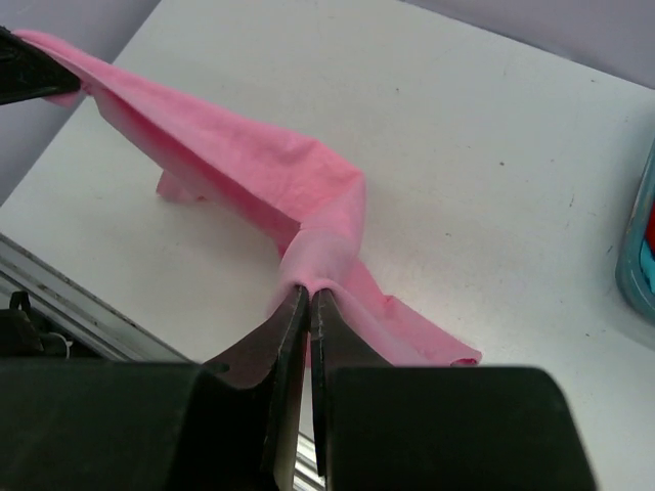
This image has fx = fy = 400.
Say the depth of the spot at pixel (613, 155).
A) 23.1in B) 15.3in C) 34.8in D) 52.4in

A

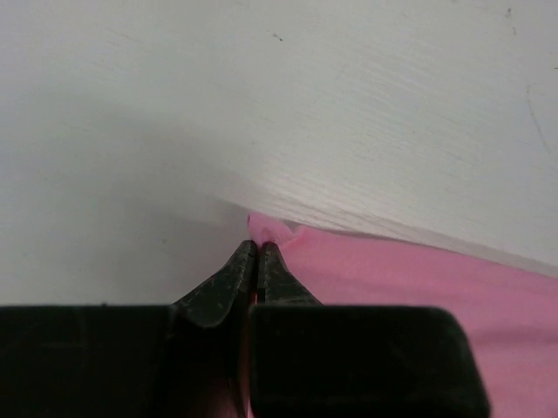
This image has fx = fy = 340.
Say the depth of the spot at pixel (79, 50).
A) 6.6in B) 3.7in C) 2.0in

A

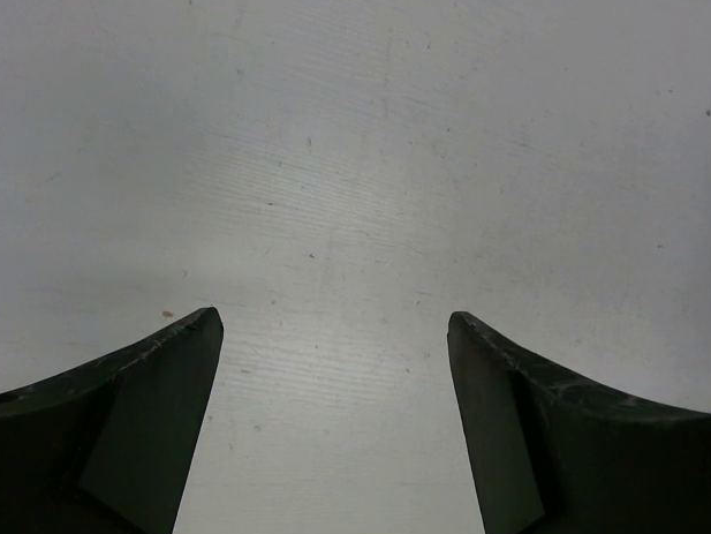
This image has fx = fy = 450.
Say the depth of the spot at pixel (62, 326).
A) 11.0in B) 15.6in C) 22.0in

A

